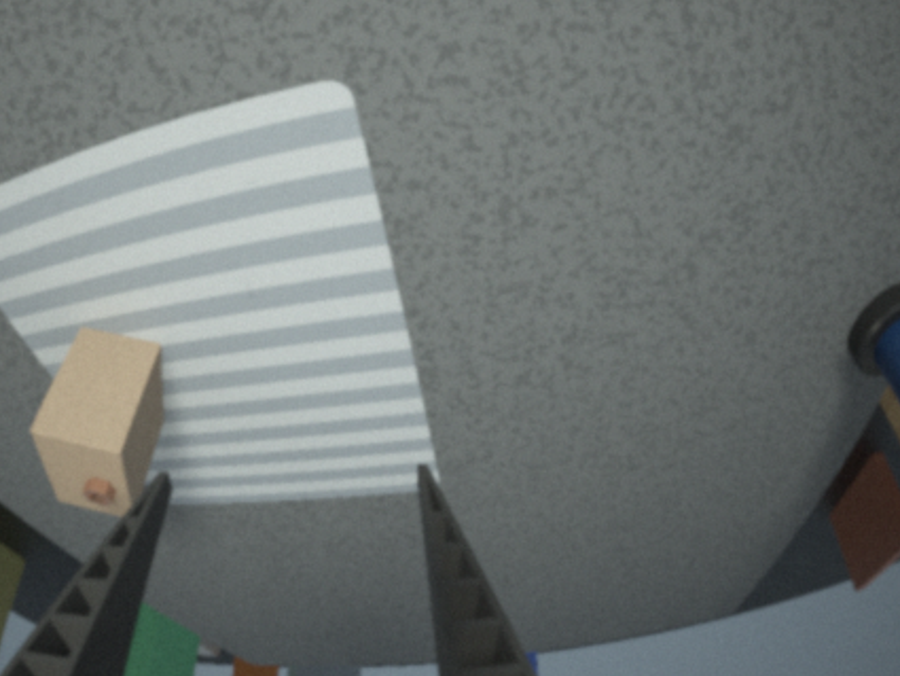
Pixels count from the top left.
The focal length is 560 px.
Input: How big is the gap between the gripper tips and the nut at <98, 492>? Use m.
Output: Around 0.228 meters
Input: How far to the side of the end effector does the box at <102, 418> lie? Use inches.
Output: Left 5.5 inches
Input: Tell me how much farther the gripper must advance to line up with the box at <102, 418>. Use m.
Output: Around 0.141 meters
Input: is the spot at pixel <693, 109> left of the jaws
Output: No
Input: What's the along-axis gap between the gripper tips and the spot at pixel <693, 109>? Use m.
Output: Around 0.139 meters
